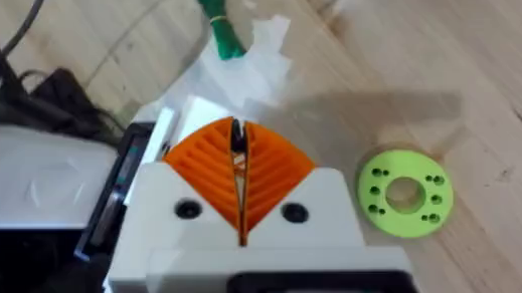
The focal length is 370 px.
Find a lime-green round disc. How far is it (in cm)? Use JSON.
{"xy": [394, 164], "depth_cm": 37.1}
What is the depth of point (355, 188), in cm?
39.9
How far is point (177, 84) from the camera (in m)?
0.446
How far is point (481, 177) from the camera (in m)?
0.370
